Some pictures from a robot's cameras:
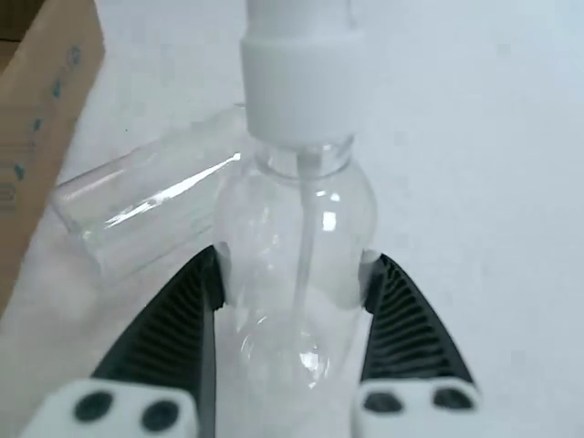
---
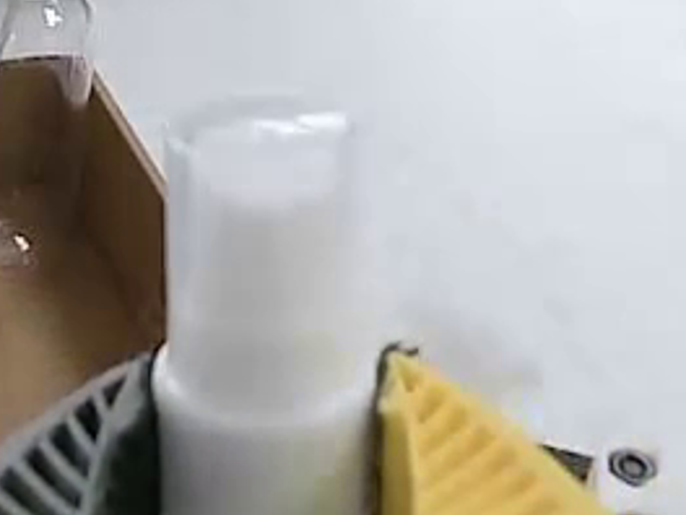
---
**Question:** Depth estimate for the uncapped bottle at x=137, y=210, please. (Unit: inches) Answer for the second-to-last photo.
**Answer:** 7.7 in.

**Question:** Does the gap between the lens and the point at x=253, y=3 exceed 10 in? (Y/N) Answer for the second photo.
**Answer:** Y.

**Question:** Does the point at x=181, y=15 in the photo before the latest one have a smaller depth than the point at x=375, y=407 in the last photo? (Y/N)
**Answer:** N.

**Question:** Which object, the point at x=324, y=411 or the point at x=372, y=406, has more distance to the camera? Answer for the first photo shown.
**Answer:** The point at x=324, y=411.

